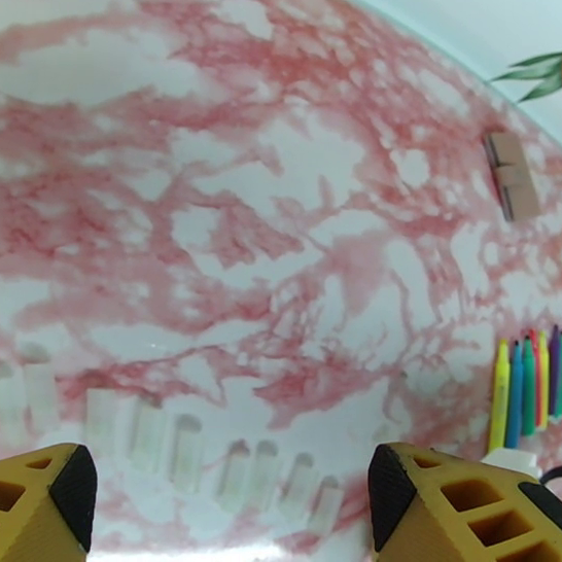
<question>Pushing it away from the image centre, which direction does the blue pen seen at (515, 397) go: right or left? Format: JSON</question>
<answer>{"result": "right"}</answer>
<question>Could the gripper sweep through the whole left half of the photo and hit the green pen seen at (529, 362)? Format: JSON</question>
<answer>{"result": "no"}</answer>
